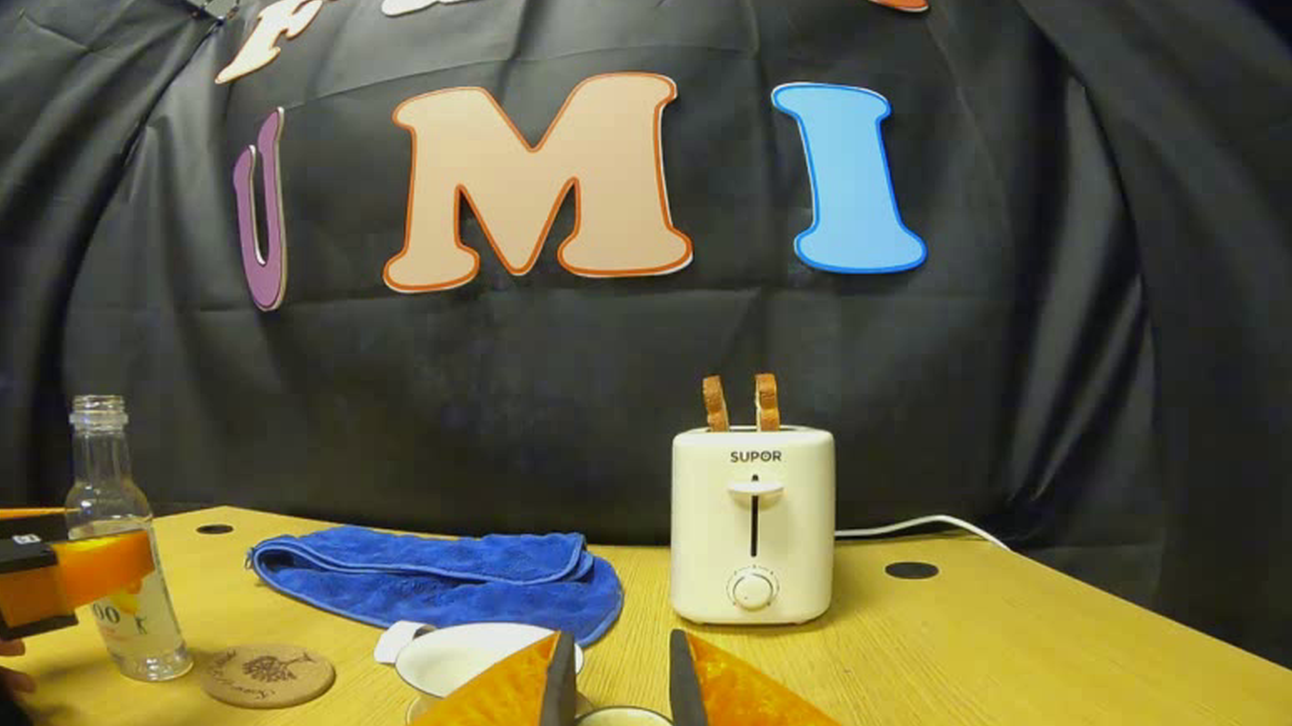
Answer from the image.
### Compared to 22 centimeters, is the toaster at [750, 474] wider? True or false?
False.

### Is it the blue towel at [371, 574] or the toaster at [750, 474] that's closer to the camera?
toaster

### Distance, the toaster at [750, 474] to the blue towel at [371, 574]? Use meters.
0.364

